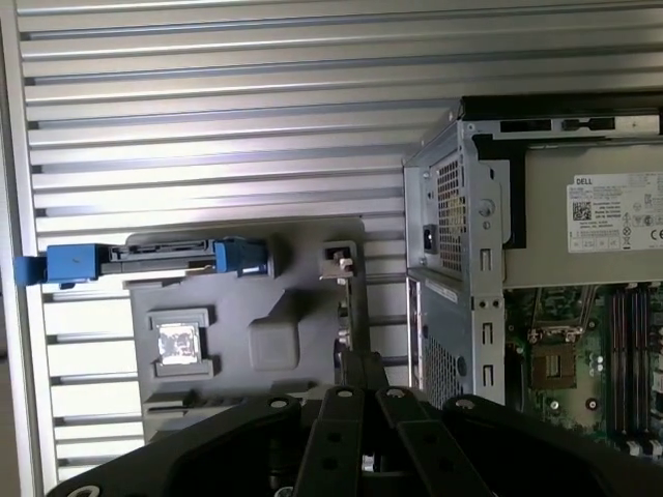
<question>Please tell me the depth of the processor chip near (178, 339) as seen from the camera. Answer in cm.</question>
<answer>roughly 36.2 cm</answer>
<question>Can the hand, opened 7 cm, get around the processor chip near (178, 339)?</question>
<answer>yes</answer>
